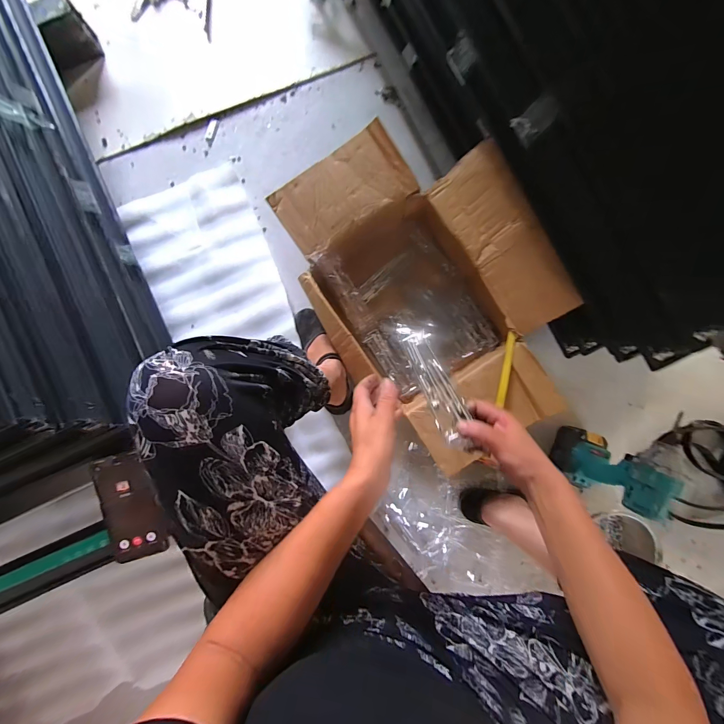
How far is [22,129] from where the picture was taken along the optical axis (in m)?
0.511

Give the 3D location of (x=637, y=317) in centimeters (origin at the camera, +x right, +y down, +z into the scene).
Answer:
(38.4, -6.1, 46.5)

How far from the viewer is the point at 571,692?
371mm

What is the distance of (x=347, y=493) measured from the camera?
350mm

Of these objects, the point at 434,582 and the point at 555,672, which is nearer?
the point at 555,672

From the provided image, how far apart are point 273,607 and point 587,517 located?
0.344 m

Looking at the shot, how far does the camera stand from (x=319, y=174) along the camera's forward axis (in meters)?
0.631

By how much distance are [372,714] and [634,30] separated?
94.9 cm

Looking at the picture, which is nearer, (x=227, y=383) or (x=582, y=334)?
(x=227, y=383)

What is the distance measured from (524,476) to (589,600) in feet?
0.428

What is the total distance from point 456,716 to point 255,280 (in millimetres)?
893

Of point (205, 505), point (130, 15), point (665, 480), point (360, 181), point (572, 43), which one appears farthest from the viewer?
point (130, 15)

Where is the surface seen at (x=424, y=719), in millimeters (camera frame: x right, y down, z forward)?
(98, 563, 525)

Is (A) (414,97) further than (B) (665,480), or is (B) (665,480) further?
(A) (414,97)

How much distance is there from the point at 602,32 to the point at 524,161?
16.5 cm

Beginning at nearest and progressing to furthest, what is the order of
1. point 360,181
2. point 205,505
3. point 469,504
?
point 205,505 < point 360,181 < point 469,504

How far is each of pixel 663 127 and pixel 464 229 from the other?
340mm

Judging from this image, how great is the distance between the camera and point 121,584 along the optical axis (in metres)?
0.817

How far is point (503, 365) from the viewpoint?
2.109 ft

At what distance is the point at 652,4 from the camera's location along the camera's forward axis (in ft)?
0.983

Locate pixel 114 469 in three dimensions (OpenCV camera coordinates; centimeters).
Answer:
(-35.8, 15.5, 48.4)

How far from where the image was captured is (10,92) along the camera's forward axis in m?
0.521

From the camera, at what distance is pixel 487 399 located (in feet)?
2.089
